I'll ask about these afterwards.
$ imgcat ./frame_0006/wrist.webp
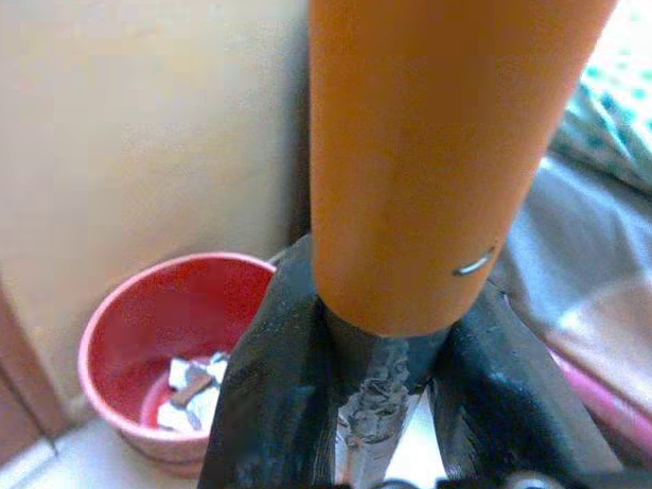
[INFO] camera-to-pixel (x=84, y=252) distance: 20.9 in
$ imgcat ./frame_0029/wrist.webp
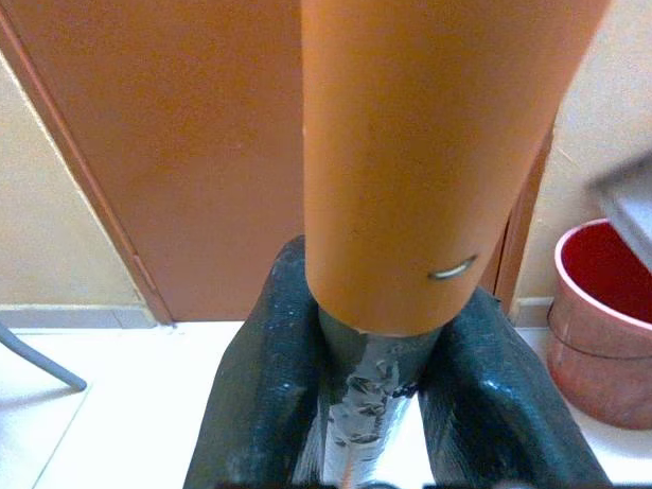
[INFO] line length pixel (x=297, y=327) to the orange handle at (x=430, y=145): 1.3 in
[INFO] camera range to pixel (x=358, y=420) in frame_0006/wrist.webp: 3.2 in
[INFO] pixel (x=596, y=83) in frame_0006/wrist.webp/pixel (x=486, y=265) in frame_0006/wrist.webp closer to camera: Pixel (x=486, y=265) in frame_0006/wrist.webp
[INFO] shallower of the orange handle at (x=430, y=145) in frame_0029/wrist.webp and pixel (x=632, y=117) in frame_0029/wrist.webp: The orange handle at (x=430, y=145) in frame_0029/wrist.webp
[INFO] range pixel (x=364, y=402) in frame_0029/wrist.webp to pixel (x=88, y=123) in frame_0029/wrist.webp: 33.6 in
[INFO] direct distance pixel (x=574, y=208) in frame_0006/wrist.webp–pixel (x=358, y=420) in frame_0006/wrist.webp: 21.4 in
